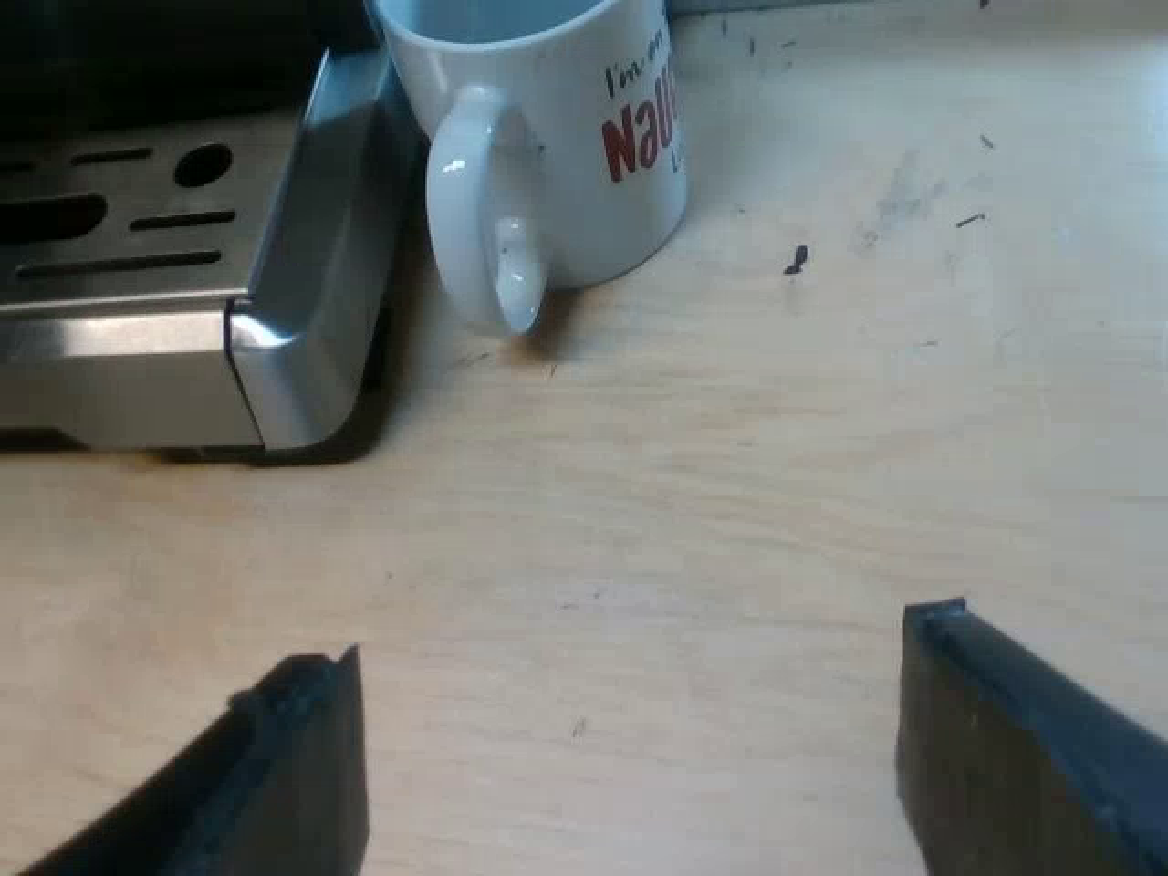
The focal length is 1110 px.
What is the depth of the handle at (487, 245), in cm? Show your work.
Real size ≈ 6.7 cm
Opposite edges: (473, 86), (496, 333)
Apparent size = √((496 − 473)² + (333 − 86)²) = 248 px
Distance from the camera = focal length × real size ÷ apparent size = 1110 × 6.7 ÷ 248 = 30.0 cm
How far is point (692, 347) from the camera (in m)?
0.346
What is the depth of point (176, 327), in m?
0.310
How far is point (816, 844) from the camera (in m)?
0.258
